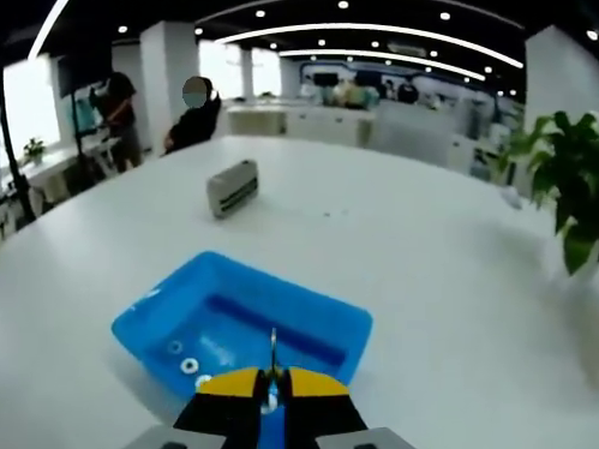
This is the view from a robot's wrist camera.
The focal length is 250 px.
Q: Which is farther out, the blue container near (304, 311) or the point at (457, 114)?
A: The point at (457, 114), by depth.
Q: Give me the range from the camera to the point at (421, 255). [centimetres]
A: 33.5 cm from the camera.
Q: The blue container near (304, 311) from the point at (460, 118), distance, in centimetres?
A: Somewhere around 326.0 cm.
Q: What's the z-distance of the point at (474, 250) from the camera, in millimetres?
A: The depth is 350 mm.
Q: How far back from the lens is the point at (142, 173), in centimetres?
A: It's 63.9 cm away.
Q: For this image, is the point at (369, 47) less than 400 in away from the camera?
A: yes
